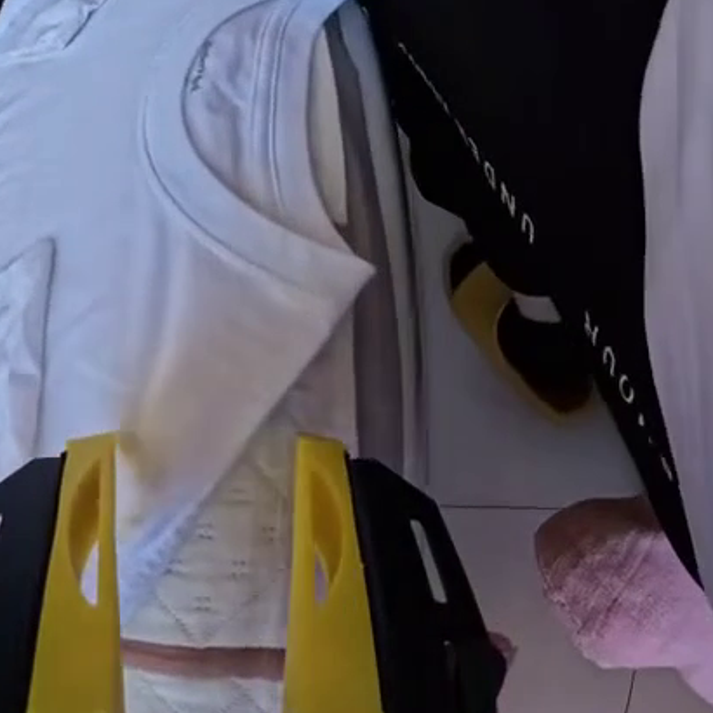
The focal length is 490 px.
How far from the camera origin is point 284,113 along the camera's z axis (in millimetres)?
224

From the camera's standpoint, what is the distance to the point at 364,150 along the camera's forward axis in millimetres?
263

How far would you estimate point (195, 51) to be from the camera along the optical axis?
0.222m

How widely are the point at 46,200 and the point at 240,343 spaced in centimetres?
14.1

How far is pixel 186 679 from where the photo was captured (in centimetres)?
14.0

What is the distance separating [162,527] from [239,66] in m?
0.220

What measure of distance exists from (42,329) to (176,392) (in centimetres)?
7.7

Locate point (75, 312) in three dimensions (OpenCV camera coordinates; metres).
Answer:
(-0.115, -0.022, 0.182)

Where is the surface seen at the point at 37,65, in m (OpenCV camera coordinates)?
(-0.204, -0.226, 0.272)

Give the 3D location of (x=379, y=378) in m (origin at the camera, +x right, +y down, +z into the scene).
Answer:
(0.011, 0.009, 0.222)

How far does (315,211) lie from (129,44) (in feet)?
0.516

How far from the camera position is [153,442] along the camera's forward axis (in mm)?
161

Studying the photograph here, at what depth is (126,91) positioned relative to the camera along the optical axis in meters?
0.220

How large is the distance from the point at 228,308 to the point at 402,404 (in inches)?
3.80

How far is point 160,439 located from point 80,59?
25.4 centimetres

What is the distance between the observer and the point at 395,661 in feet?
0.222

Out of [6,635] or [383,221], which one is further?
[383,221]

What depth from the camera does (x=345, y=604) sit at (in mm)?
76

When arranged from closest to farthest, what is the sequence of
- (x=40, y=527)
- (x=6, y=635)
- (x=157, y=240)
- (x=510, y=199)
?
(x=6, y=635)
(x=40, y=527)
(x=157, y=240)
(x=510, y=199)

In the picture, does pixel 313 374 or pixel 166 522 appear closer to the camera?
pixel 166 522

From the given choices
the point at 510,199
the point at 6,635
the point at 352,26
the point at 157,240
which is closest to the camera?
the point at 6,635

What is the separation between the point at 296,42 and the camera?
24.4 cm
